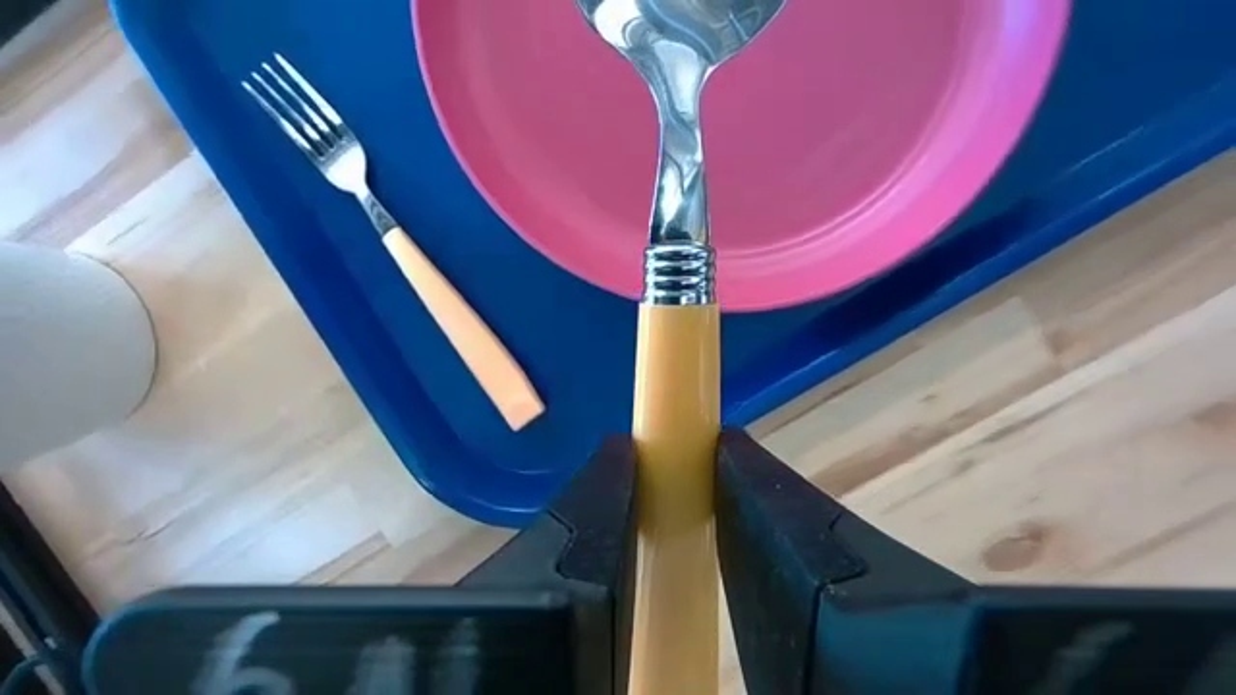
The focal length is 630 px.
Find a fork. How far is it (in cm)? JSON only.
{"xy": [311, 124], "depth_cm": 29.4}
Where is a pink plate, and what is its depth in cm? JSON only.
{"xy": [870, 109], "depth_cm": 26.7}
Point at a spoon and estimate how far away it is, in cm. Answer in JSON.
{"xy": [676, 37], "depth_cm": 9.7}
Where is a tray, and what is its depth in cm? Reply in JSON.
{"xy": [1134, 122], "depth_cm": 26.8}
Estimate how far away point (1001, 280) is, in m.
0.284
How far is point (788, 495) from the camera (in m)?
0.079
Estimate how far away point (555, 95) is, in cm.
27.3
